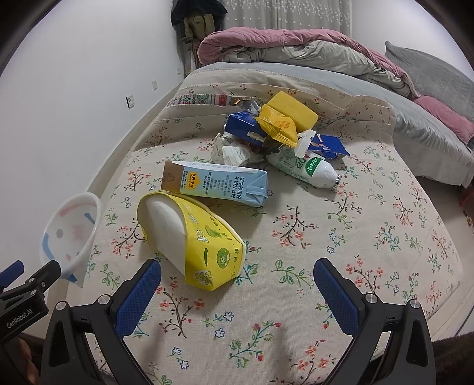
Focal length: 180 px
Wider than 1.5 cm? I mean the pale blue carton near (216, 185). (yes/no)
Yes

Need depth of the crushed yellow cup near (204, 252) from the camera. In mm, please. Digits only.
128

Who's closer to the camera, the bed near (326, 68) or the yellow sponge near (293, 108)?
yellow sponge

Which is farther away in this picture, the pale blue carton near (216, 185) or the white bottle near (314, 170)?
white bottle

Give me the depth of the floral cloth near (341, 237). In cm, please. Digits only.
18.8

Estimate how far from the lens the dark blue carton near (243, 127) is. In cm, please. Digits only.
21.6

